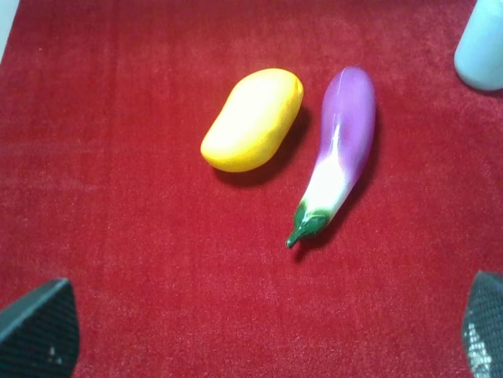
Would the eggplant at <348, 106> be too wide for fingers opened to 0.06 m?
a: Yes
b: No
b
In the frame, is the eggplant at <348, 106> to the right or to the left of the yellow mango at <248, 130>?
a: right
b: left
a
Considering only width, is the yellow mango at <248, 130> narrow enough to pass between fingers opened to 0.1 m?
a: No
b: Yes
b
